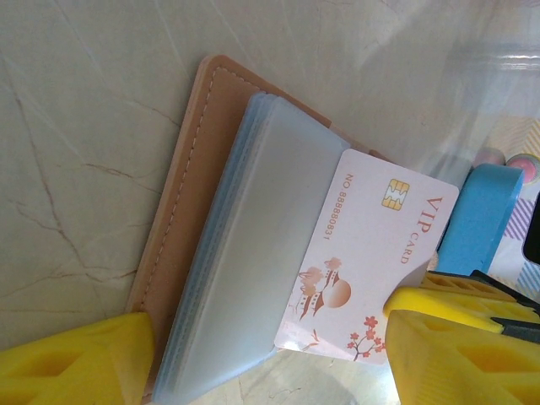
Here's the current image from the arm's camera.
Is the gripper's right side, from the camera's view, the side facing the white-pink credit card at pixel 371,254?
yes
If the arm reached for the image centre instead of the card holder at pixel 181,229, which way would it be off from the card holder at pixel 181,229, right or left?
right
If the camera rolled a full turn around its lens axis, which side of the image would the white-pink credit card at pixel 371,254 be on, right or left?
right
